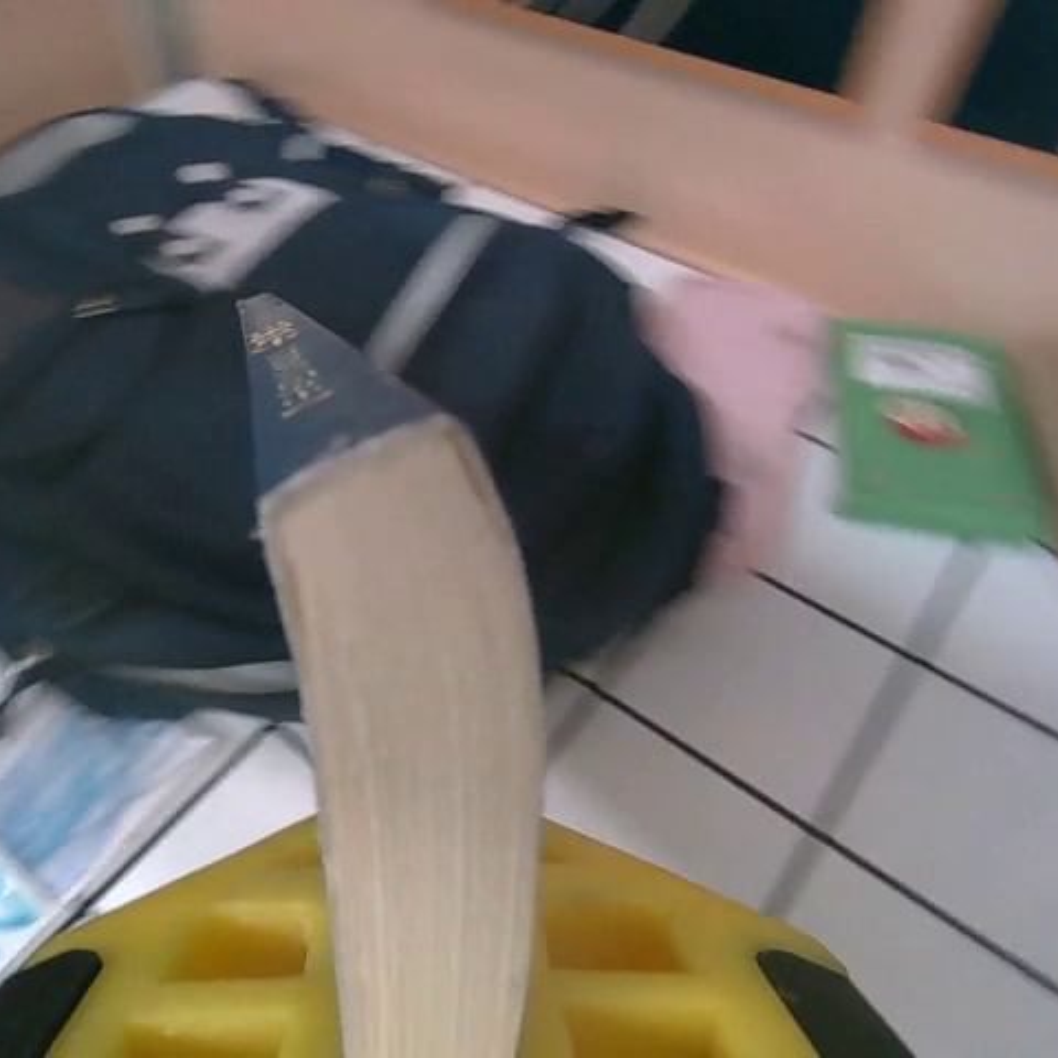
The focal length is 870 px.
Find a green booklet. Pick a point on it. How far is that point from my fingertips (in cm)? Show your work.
Where the fingertips would meet: at (424, 859), depth ≈ 9.3 cm
Green booklet: at (937, 457), depth ≈ 43.1 cm
Forward = object depth − fingertip depth = 43.1 − 9.3 = 33.8 cm
Right of the fingertips ≈ 26.4 cm
Down from the fingertips ≈ -7.5 cm
Total distance = √(forward² + right² + down²) = √(33.8² + 26.4² + (-7.5)²) = 43.5 cm
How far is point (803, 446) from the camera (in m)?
0.459
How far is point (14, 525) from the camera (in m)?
0.376
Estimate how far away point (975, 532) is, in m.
0.411
